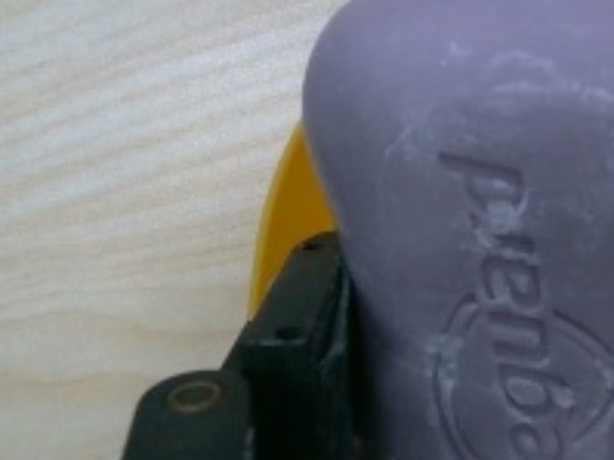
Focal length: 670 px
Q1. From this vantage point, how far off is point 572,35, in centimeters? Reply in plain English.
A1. Depth: 6.5 cm.

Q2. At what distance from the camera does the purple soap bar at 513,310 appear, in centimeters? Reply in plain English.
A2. Maybe 6.9 cm.

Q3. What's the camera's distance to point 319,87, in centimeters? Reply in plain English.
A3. Approximately 7.7 cm.

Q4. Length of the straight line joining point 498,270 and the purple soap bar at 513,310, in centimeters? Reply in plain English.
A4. roughly 0.5 cm

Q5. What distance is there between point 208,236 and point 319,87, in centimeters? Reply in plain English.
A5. Best guess: 10.2 cm.

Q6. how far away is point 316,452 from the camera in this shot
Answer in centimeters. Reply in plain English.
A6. Around 7.3 cm.

